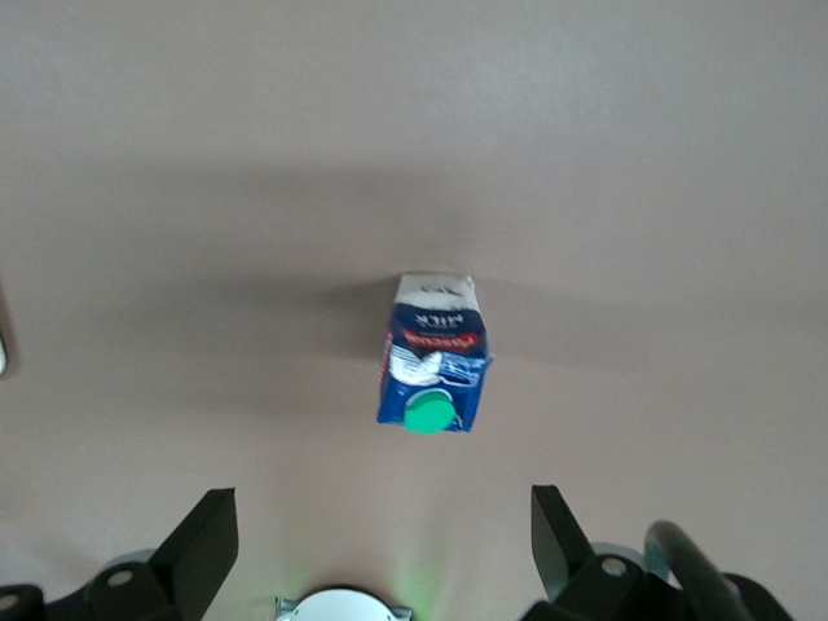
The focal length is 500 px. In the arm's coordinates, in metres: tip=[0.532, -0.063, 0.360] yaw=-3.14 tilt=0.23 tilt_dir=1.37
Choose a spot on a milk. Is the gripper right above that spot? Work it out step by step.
Milk: at (436, 351)
Spot straight below the gripper: (418, 253)
Gap right in the picture ≈ 0.017 m
Gap up in the picture ≈ -0.023 m
Picture right, in the arm's axes = (cos(yaw), sin(yaw)) = (cos(-3.14), sin(-3.14)) = (-1.000, -0.002)
Picture up, in the arm's axes = (-sin(yaw), cos(yaw)) = (0.002, -1.000)
Move = gap right × picture right + gap up × picture up = 0.017 × (-1.000, -0.002) + (-0.023) × (0.002, -1.000) = (-0.017, 0.023) m
Target = tip + move = (0.532, -0.063) + (-0.017, 0.023) = (0.515, -0.040) m
Distance to move = √((-0.017)² + 0.023²) = 0.029 m
Lined up (within 0.02 m)? 0.029 ≥ 0.02, so no
